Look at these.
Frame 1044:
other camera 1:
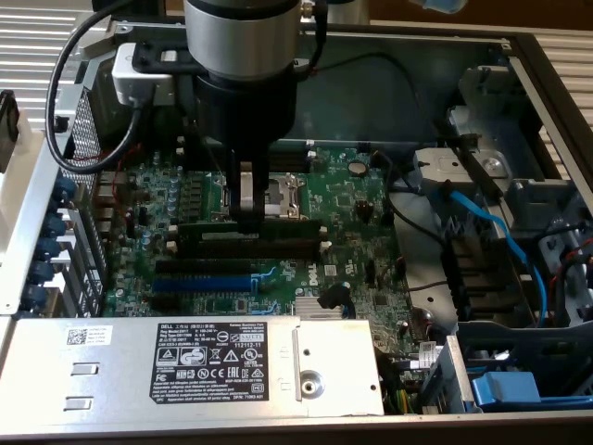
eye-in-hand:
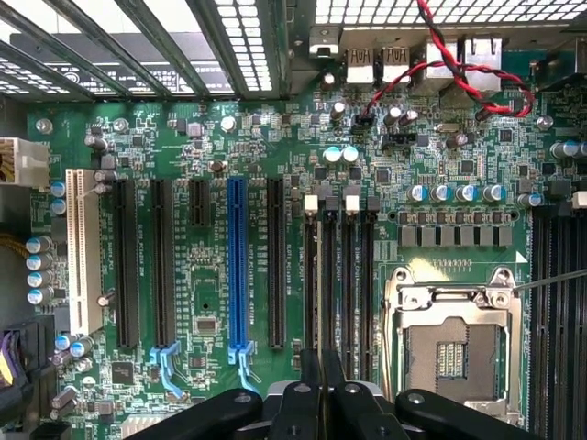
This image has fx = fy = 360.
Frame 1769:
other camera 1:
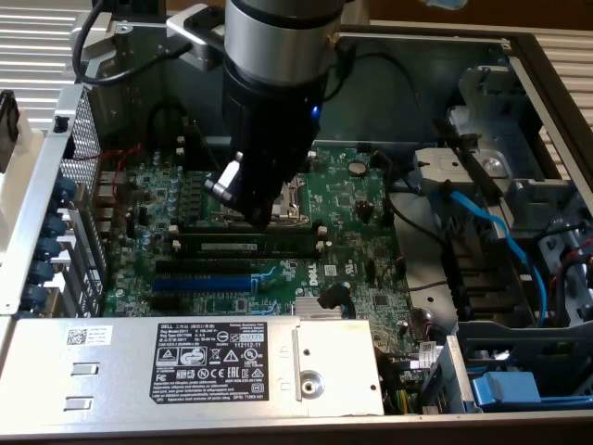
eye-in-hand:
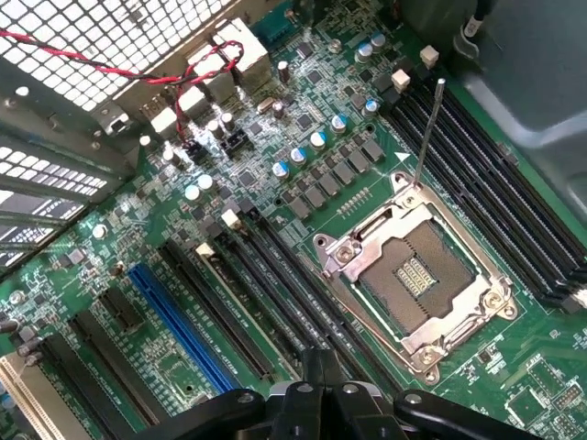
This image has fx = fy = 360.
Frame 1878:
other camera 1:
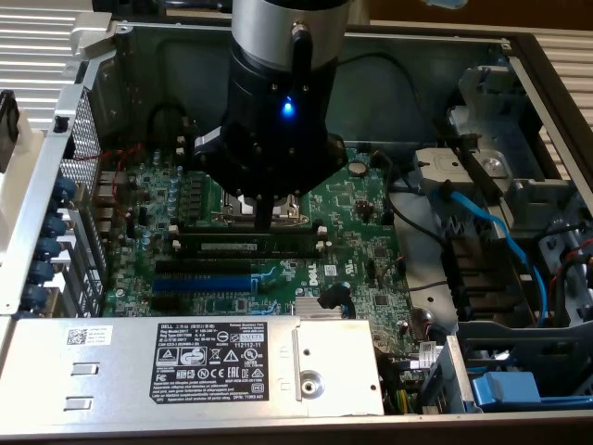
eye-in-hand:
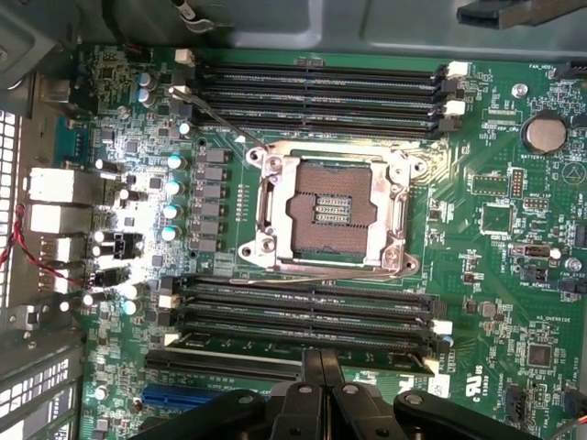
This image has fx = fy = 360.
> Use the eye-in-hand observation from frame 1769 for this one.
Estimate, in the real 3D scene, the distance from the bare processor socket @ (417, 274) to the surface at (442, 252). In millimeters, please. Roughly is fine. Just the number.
18
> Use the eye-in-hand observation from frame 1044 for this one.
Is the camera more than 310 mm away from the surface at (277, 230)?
no
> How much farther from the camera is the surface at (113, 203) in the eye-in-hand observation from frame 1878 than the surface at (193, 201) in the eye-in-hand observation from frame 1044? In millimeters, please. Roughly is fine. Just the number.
31
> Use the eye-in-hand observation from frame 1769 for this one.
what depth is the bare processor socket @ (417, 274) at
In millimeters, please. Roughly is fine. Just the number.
201
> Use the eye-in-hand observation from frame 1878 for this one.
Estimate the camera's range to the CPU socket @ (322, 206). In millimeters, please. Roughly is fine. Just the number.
208
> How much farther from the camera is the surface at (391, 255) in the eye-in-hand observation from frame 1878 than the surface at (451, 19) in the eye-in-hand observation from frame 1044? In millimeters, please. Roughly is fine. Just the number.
48
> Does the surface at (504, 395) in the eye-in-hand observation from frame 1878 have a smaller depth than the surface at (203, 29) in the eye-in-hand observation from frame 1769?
no
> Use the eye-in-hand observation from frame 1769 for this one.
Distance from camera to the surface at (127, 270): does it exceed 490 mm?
no
